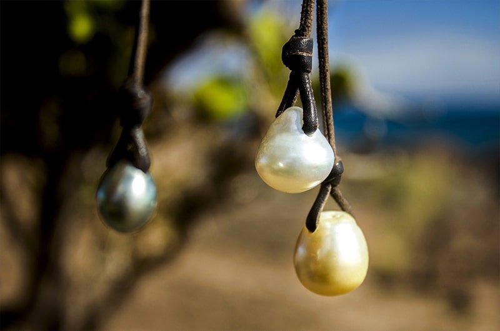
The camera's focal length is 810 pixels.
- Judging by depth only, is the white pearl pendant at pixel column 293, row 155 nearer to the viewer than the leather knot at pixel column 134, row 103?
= yes
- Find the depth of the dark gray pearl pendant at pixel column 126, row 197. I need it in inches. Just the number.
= 5.7
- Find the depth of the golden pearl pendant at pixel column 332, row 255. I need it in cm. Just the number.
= 13.1
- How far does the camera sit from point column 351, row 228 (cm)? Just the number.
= 13.3
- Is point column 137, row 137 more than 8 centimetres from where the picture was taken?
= yes
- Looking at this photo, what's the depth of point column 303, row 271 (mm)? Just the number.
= 132
